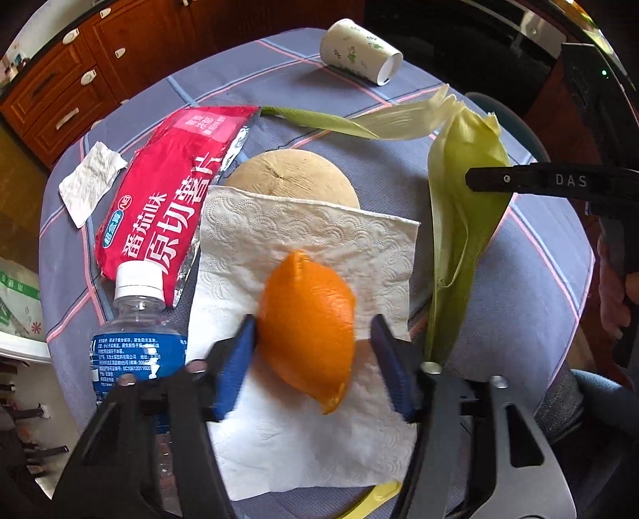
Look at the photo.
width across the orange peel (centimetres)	5.2
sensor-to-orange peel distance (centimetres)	9.8
